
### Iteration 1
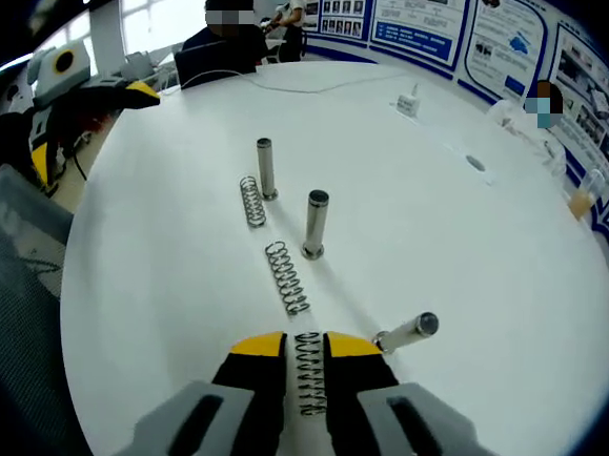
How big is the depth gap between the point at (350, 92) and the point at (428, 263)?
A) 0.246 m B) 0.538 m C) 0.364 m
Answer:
A)
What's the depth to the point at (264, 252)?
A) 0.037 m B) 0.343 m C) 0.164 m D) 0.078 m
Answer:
C)

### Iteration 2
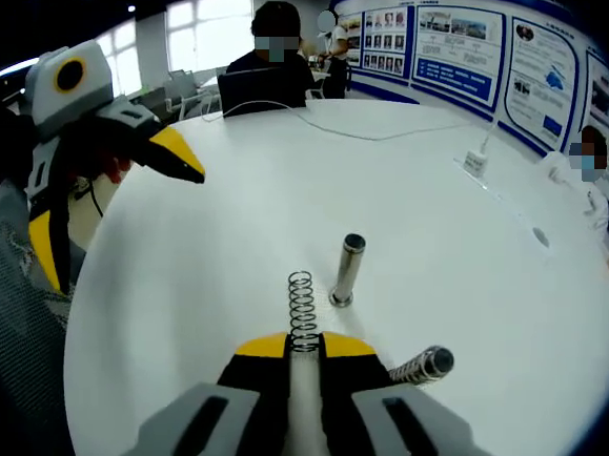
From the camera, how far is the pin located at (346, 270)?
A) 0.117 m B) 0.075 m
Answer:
A)
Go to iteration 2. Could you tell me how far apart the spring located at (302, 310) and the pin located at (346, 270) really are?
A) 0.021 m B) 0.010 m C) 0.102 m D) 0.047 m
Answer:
D)
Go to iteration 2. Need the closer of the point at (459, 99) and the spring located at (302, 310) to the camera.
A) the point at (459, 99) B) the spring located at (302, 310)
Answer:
B)
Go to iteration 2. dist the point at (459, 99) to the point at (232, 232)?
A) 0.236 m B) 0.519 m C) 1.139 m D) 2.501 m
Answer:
D)
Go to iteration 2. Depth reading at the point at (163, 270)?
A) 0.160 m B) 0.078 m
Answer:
A)
